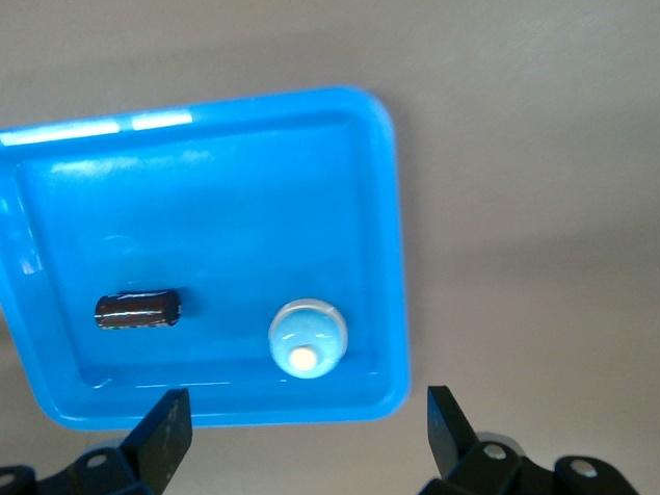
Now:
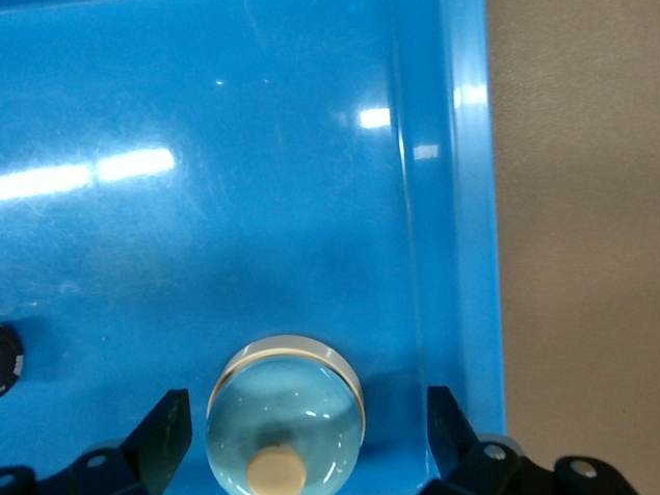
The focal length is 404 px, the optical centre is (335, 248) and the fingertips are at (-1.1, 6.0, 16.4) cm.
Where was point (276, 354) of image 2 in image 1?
[304, 307]
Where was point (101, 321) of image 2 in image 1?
[218, 289]
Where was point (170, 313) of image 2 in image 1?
[252, 286]
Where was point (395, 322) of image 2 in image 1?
[361, 295]
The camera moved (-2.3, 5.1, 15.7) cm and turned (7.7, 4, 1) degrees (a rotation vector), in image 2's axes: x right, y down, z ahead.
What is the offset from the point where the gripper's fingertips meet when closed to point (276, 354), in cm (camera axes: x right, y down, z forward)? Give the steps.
Match in image 1: (304, 307)
Lens distortion: small, but there's too little parallax to triangulate reliably
Depth ~ 15.8 cm
Right of the camera = (x - centre x) * depth / focal length = (276 - 335) * 15.8 / 404 = -2.3 cm
Down from the camera = (y - centre y) * depth / focal length = (354 - 248) * 15.8 / 404 = 4.1 cm
Offset = (right, down, depth) - fingertips = (-2.3, 4.1, 15.8) - (-1.1, 6.0, 16.4) = (-1.2, -1.9, -0.6) cm
Between the fingers? no
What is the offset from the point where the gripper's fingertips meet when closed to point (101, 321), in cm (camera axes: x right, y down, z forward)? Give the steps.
Match in image 1: (218, 289)
Lens distortion: small
Without the rotation = (218, 289) rotated by (-7.7, -4, -1) degrees = (185, 349)
Parallax in x = 185 - 101 = 84 px
Pixels from centre = 185 - 335 = -150 px
Depth = (focal length * move right - pixels from centre * move ahead) / parallax = (404 * (-2.3) - (-150) * 15.7) / 84 = (-929.2 - (-2355)) / 84 = 1425.8 / 84 = 17.0 cm
Right of the camera ~ -10.0 cm
Down from the camera ~ 3.1 cm
Offset = (right, down, depth) - fingertips = (-10.0, 3.1, 17.0) - (-1.1, 6.0, 16.4) = (-8.9, -2.9, 0.6) cm
Between the fingers? no
